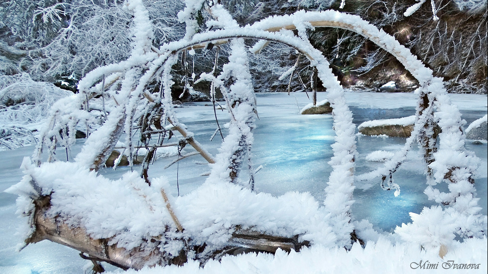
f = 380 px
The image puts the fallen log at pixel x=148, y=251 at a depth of 1.6 m.
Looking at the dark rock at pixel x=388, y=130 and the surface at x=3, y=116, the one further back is the dark rock at pixel x=388, y=130.
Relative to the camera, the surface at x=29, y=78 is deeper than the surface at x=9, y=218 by 0.6 m.
